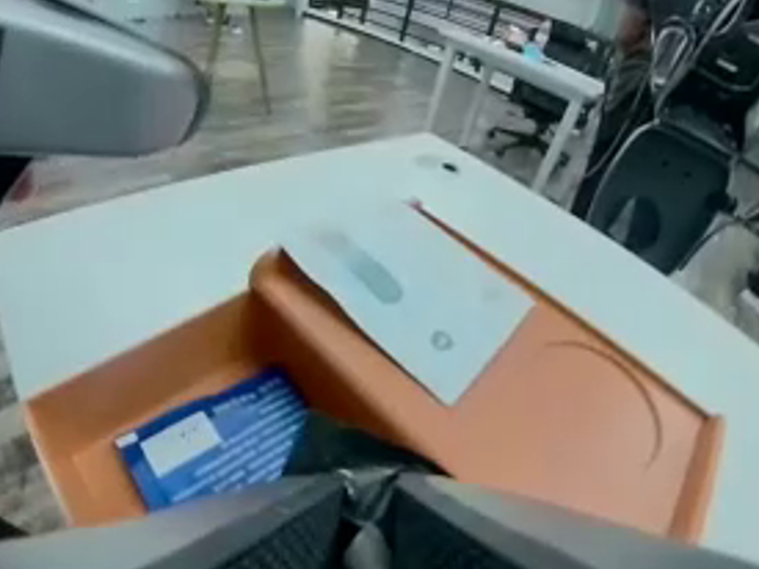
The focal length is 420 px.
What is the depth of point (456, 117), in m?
3.229
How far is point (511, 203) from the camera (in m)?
0.514
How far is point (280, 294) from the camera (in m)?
0.208
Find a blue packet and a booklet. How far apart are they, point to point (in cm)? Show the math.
Blue packet: pixel (211, 443), depth ≈ 18.7 cm
Booklet: pixel (412, 283), depth ≈ 22.1 cm
Gap in the image plane ≈ 12.6 cm
Depth gap = 22.1 - 18.7 = 3.4 cm
Straight-line distance = √(gap in the image plane² + depth gap²) = √(12.6² + 3.4²) = 13.1 cm
